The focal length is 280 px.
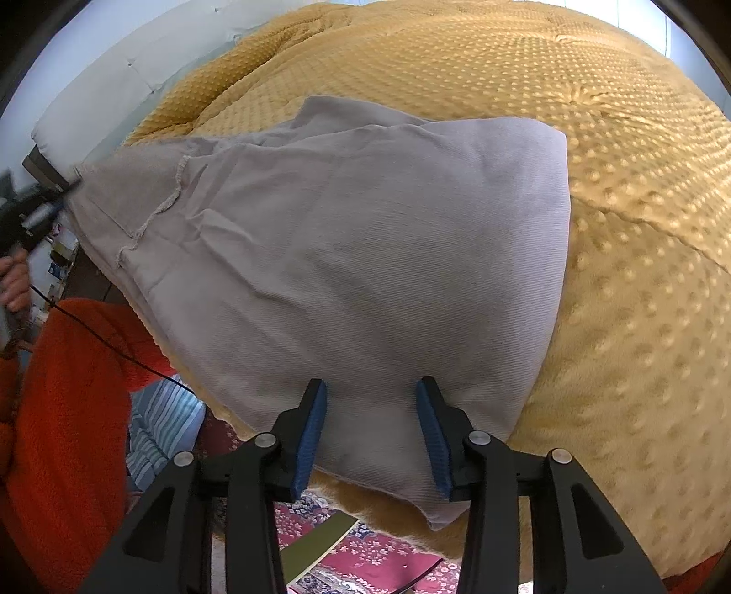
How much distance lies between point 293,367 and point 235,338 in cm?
4.1

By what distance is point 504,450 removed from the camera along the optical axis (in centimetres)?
6.7

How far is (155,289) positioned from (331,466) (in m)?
0.19

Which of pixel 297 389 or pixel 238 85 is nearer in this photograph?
pixel 297 389

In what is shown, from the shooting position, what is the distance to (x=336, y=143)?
174mm

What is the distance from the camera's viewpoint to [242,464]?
63 millimetres

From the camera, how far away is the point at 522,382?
0.10 meters

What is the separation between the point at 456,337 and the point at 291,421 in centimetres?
7.4

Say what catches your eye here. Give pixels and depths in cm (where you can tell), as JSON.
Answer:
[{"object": "patterned red rug", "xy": [366, 548], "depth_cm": 49.1}, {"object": "thin black cable", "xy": [105, 338]}, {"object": "yellow dotted bedspread", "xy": [617, 229]}]

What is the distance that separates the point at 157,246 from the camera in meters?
0.20

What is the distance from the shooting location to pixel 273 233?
0.16m

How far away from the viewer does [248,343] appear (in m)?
0.14

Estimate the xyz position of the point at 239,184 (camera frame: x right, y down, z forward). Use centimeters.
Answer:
(-10.0, -9.8, 18.8)

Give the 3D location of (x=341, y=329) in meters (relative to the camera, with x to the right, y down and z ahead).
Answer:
(-0.012, 0.009, 0.129)

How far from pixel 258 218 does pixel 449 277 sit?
130 millimetres

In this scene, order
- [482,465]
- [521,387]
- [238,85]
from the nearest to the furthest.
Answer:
1. [482,465]
2. [521,387]
3. [238,85]

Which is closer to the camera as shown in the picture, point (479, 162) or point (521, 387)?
point (521, 387)

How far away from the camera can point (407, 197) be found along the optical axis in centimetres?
14.3
